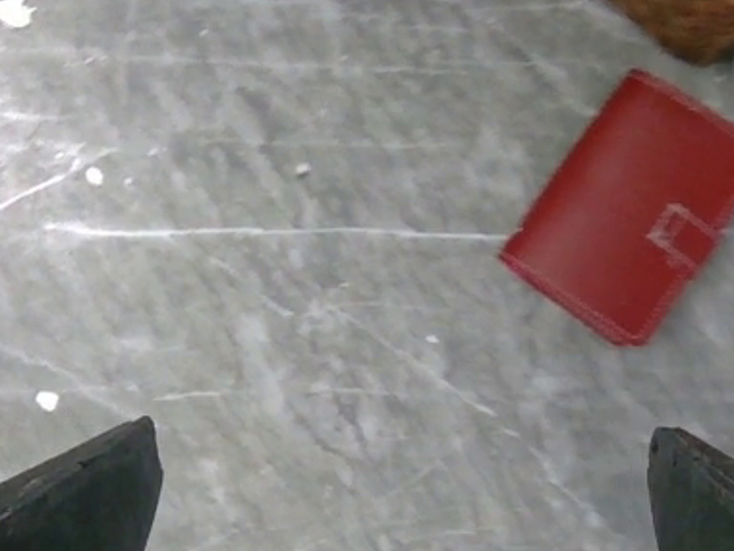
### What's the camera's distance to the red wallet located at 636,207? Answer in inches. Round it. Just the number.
14

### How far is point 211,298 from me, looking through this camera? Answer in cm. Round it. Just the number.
40

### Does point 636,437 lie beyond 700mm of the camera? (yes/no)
no

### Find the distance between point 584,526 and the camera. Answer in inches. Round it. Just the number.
16

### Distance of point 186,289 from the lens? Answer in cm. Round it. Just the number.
40

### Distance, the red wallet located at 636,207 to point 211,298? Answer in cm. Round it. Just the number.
20

